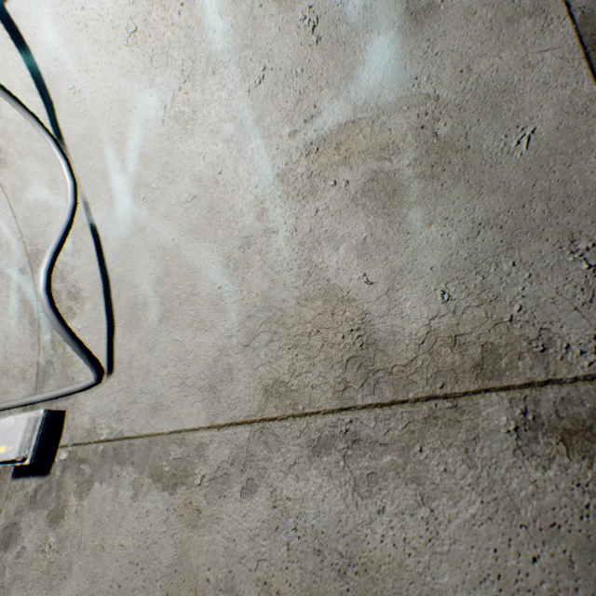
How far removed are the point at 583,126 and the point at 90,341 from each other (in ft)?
6.60

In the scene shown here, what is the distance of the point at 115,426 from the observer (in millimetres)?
1250

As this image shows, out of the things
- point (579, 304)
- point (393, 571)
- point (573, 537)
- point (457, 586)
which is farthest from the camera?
point (579, 304)

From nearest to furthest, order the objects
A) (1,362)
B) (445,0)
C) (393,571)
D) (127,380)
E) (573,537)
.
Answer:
(573,537) → (393,571) → (445,0) → (127,380) → (1,362)

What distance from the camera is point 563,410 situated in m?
0.66

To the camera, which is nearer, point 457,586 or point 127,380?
point 457,586

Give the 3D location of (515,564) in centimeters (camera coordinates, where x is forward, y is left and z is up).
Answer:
(59, -43, -53)

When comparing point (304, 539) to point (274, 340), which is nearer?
point (304, 539)

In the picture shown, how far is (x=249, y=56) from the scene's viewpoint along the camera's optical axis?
1120 mm

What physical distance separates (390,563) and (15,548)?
150 centimetres

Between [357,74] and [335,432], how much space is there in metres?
1.15

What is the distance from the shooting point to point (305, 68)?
106 centimetres

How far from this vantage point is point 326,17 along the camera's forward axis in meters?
1.01

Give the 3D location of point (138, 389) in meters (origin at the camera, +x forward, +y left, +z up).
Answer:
(1.26, 0.67, -0.39)

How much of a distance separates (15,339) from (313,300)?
73.8 inches

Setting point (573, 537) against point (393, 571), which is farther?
point (393, 571)

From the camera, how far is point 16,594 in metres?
1.09

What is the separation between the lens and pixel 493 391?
2.39 ft

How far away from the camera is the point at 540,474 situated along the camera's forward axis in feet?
2.08

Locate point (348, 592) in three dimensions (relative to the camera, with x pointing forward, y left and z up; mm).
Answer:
(680, -116, -673)

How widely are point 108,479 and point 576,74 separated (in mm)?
2001

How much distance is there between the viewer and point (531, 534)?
599 millimetres

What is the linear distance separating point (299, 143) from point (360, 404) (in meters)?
0.92
